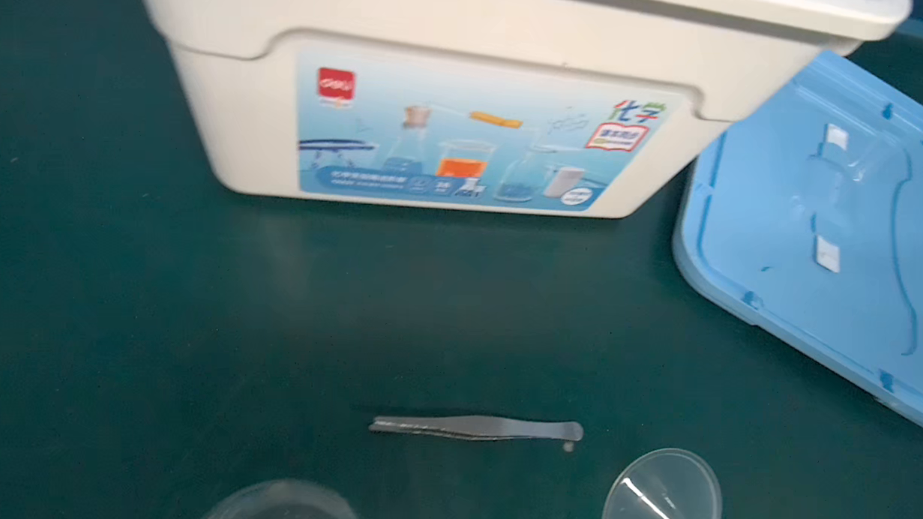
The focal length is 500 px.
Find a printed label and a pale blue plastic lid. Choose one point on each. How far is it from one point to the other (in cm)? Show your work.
Printed label: pixel (450, 130), depth ~ 24.9 cm
Pale blue plastic lid: pixel (825, 239), depth ~ 38.8 cm
Difference across the image ~ 29.3 cm
Depth difference = 38.8 - 24.9 = 13.9 cm
Total distance = sqrt(difference across the image**2 + depth difference**2) = sqrt(29.3**2 + 13.9**2) = 32.4 cm
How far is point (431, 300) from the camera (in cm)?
29.4
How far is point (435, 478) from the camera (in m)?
0.254
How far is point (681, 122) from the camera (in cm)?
26.1
